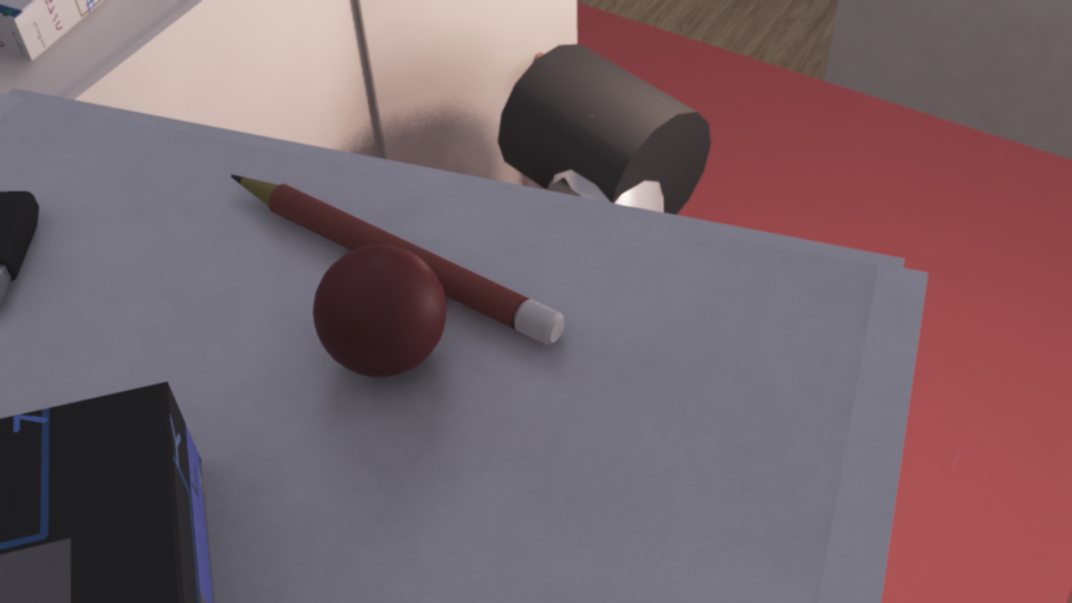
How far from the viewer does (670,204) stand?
0.740 meters

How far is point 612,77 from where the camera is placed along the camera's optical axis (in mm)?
713

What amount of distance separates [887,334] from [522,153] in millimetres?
490

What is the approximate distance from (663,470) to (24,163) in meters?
0.184

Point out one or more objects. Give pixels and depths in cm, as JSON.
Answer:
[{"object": "ball", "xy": [379, 311], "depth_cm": 23.7}]

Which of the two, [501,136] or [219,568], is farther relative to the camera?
[501,136]

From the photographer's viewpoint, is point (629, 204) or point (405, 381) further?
point (629, 204)

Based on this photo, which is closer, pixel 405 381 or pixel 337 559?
pixel 337 559

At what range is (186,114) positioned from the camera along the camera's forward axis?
2.255 ft

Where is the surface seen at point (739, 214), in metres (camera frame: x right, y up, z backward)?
(0.191, 0.081, -1.128)

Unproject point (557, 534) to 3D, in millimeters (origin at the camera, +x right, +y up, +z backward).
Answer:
(4, -45, -230)

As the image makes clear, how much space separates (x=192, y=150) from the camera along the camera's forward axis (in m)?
0.309

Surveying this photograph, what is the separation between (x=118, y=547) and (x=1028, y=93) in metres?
2.289

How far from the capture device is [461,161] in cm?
90.8

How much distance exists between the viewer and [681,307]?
26.7 centimetres

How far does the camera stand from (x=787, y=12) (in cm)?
276.1

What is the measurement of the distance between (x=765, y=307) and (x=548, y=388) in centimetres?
5.3

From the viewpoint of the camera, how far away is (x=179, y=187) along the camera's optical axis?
30.0 centimetres
